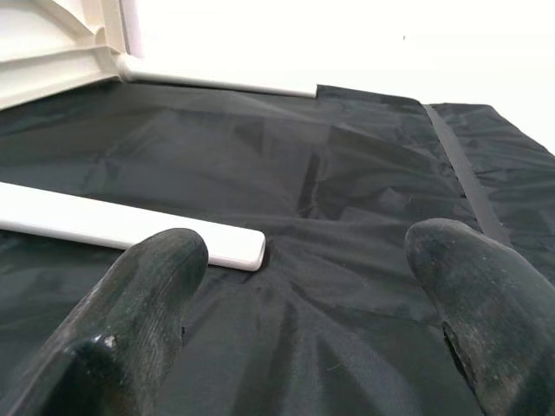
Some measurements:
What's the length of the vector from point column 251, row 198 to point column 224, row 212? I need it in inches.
Around 1.4 in.
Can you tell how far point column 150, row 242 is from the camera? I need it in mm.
Approximately 82 mm.
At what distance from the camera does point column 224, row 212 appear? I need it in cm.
That's 29.4 cm.
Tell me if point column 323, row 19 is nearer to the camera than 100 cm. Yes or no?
Yes
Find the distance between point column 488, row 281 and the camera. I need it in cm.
The camera is 6.9 cm from point column 488, row 281.
